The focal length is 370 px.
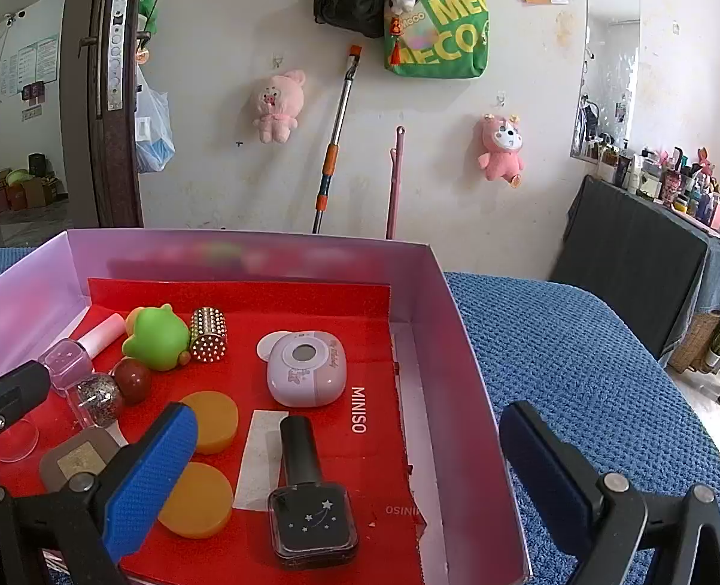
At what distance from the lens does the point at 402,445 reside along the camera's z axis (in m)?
0.182

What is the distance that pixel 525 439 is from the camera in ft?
0.288

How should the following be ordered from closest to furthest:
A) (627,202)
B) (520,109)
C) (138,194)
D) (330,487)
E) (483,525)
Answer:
(483,525), (330,487), (138,194), (627,202), (520,109)

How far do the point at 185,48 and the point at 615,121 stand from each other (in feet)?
5.436

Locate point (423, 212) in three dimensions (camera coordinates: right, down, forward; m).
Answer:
(0.228, -0.285, 1.284)

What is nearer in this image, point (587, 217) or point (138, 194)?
point (138, 194)

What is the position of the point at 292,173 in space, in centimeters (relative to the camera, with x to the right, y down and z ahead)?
(-22.9, -41.2, 120.7)

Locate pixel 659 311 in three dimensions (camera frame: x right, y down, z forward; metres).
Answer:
(0.876, 0.050, 0.806)

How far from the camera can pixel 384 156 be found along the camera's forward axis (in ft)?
3.881

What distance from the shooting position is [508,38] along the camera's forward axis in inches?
38.24

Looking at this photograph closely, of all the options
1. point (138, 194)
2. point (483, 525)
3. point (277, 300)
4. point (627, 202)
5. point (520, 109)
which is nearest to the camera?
point (483, 525)

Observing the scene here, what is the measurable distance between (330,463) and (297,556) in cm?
6.2

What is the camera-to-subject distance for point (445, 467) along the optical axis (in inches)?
6.11

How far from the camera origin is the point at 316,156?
3.869 ft

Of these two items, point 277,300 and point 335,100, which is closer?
point 277,300

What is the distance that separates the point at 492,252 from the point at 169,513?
4.632 ft

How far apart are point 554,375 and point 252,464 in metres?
0.219

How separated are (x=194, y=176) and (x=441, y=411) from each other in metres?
1.310

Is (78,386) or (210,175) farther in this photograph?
(210,175)

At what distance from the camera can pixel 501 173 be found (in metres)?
1.129

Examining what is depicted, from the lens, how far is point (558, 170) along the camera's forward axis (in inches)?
47.70

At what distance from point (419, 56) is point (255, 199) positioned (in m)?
0.743

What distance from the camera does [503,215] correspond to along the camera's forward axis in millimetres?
1294
